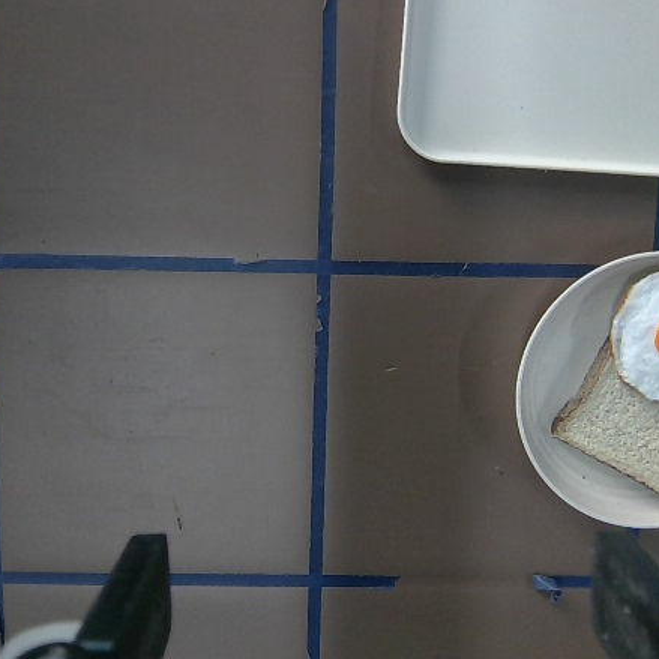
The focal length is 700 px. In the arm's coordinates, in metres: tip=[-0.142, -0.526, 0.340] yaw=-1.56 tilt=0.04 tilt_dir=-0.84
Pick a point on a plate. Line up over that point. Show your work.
Plate: at (550, 374)
Going straight down, the gripper lands at: (327, 340)
Offset right in the image ≈ 0.159 m
Offset up in the image ≈ -0.029 m
Image right, in the arm's axes = (cos(yaw), sin(yaw)) = (cos(-1.56), sin(-1.56)) = (0.011, -1.000)
Image up, in the arm's axes = (-sin(yaw), cos(yaw)) = (1.000, 0.011)
Move = offset right × image right + offset up × image up = 0.159 × (0.011, -1.000) + (-0.029) × (1.000, 0.011) = (-0.027, -0.159) m
New position = tip + move = (-0.142, -0.526) + (-0.027, -0.159) = (-0.169, -0.685) m
Length of the move = √((-0.027)² + (-0.159)²) = 0.161 m
Lined up already (within 0.02 m)? 0.161 ≥ 0.02, so no
